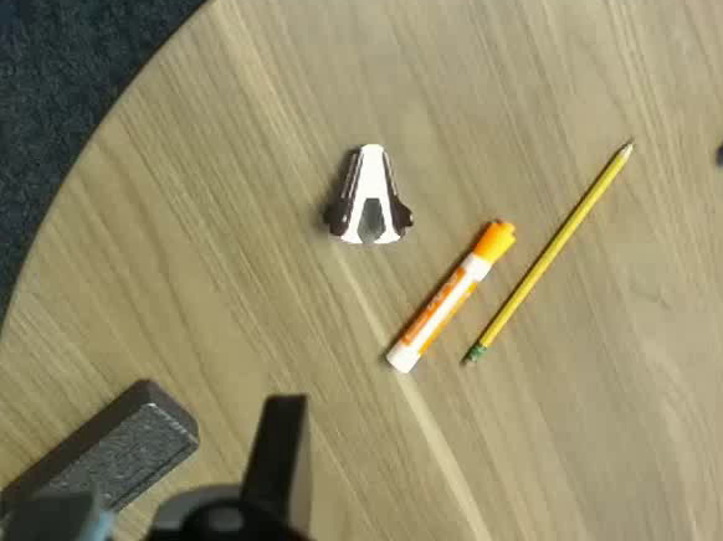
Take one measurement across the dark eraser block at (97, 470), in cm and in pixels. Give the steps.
Actual size ≈ 5.8 cm
Edges: (69, 435), (126, 506)
Size in pixels = √((126 - 69)² + (506 - 435)²) = 91 px
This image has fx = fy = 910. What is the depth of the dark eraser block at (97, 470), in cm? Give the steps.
Distance = focal length · actual size / size in pixels = 910 · 5.8 / 91 = 58.0 cm
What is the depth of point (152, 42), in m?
1.185
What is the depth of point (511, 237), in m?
0.581
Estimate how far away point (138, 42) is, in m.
1.179
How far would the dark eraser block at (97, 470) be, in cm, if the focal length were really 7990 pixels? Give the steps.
Distance = focal length · actual size / size in pixels = 7990 · 5.8 / 91 = 509.3 cm
